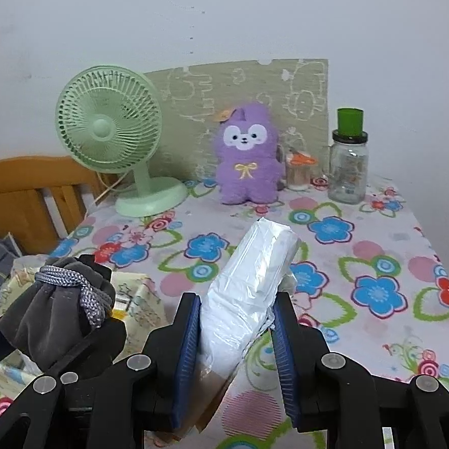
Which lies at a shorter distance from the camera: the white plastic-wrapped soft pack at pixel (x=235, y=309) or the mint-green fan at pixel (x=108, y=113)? the white plastic-wrapped soft pack
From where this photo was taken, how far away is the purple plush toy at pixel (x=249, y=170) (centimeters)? 61 cm
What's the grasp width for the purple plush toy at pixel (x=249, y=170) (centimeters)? 12 cm
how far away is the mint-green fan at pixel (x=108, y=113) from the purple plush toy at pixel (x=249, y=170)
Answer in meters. 0.29 m
